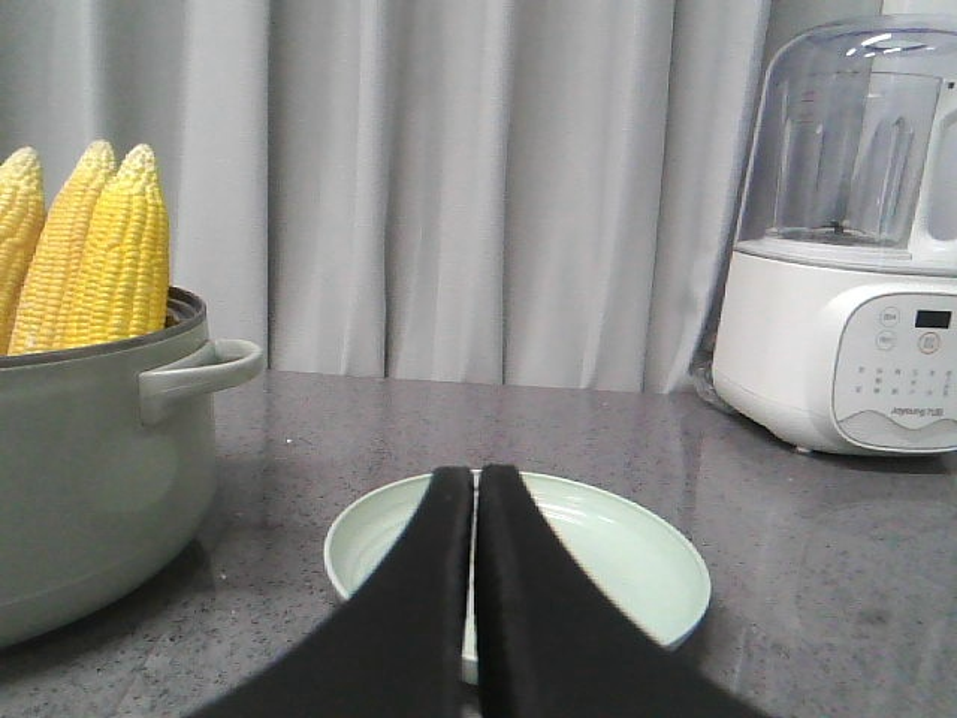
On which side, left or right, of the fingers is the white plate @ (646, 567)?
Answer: Right
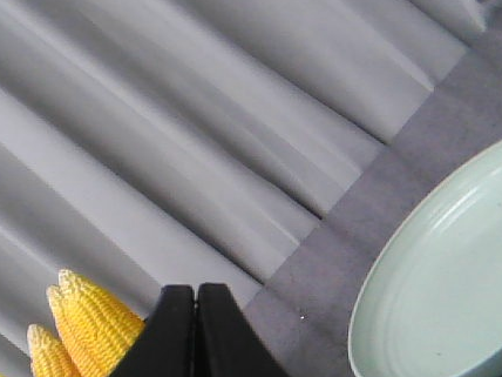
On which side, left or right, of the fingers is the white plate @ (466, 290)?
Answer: Right
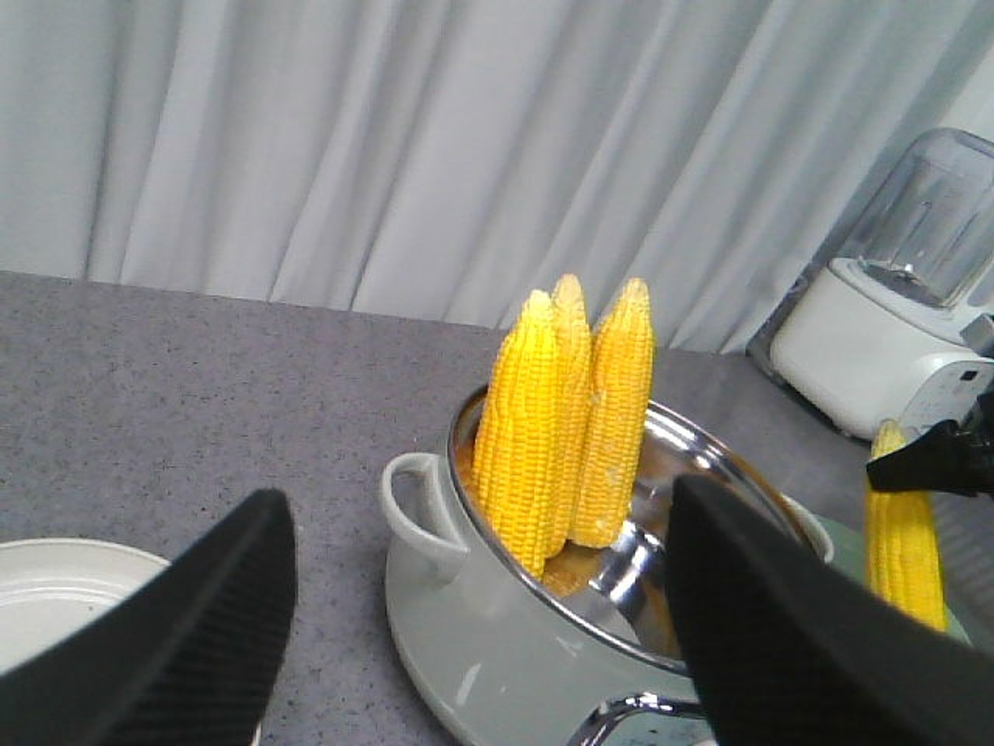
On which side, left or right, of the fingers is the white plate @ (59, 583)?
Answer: Left
